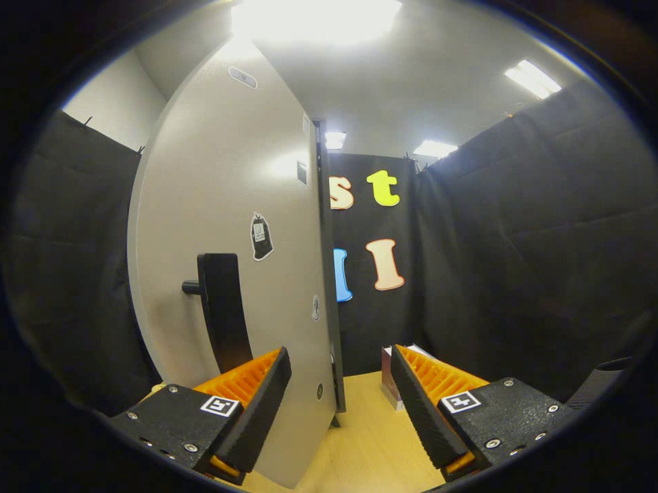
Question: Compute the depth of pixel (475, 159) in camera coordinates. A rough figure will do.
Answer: 81 cm

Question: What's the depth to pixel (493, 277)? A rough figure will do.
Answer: 72 cm

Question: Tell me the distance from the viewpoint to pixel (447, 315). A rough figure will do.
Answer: 98 cm

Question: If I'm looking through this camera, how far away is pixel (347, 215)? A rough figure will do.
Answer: 126 cm

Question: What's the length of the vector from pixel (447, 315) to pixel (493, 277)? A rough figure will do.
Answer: 38 cm

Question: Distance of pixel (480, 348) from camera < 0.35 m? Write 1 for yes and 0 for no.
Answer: 0

